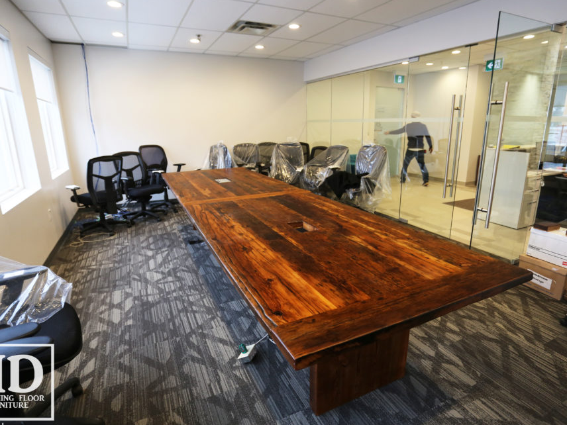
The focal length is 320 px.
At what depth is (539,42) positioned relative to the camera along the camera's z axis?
2.68 m

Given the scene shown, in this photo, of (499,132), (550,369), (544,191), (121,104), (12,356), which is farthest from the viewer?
(121,104)

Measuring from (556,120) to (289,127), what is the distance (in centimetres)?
472

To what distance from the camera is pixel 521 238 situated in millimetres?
3170

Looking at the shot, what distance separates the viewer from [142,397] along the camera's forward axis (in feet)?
5.76

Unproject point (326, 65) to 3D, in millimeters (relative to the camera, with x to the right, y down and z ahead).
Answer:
(793, -2664, 5772)

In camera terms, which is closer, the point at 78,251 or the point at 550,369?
the point at 550,369

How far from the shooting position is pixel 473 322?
229cm

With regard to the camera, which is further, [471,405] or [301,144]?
[301,144]

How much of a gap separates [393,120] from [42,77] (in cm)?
482

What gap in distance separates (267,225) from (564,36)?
299 cm

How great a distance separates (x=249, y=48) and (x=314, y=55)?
1.33m

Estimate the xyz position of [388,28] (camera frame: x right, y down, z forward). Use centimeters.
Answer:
(137, -238, 410)

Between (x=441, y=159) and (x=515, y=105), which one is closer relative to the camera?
(x=515, y=105)

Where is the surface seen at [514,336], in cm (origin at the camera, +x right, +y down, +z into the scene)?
(156, 84, 211)

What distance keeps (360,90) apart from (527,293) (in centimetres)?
365

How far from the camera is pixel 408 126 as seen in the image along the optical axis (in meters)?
4.19

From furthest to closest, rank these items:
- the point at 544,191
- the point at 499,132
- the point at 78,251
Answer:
the point at 78,251, the point at 544,191, the point at 499,132

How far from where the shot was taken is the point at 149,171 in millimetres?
5459

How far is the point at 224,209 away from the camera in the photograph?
256 centimetres

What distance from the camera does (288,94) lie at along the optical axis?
21.6 ft

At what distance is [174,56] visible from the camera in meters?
5.58

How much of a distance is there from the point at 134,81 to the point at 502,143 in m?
5.38
